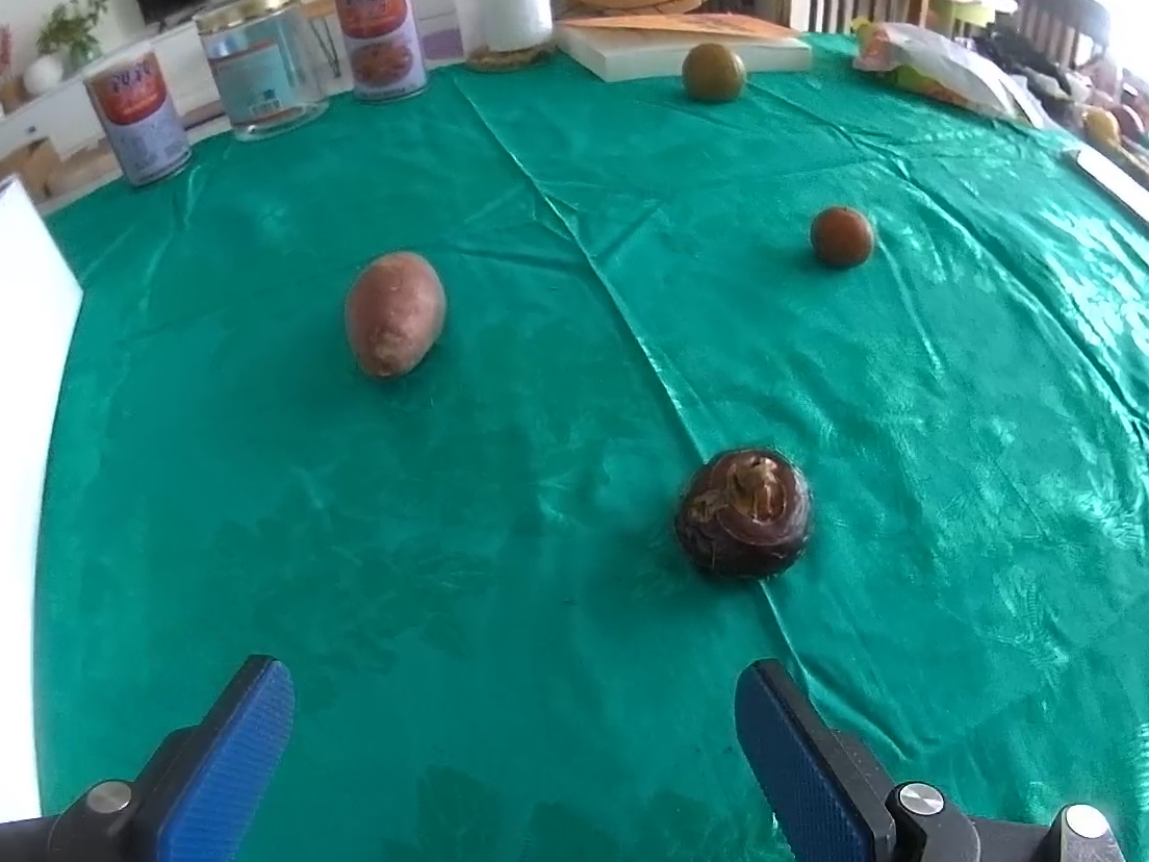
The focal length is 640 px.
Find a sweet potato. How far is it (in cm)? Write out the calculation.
Position in the image: (393, 307)
Edge pixels: (346, 321), (446, 307)
Apparent size = sqrt((446 - 346)**2 + (321 - 307)**2) = 101 px
True size ~ 3.9 cm
Depth = focal length * true size / apparent size = 640 * 3.9 / 101 = 24.7 cm
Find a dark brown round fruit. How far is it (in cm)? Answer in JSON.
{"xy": [712, 72], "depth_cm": 37.9}
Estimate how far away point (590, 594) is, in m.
0.191
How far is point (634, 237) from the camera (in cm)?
29.6
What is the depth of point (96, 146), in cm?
201.6
